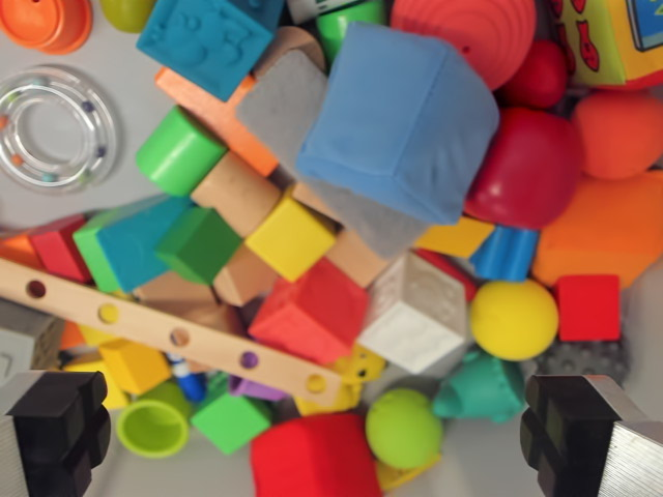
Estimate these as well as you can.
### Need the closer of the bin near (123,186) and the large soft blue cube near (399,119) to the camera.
I'd say the large soft blue cube.

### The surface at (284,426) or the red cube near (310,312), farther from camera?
It would be the surface at (284,426).

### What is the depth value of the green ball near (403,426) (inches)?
15.9 in or so.

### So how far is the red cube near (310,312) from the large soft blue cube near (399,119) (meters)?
roughly 0.148 m

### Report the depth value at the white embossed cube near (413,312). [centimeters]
I'd say 34.7 cm.

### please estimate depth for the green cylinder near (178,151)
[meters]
Maybe 0.326 m.

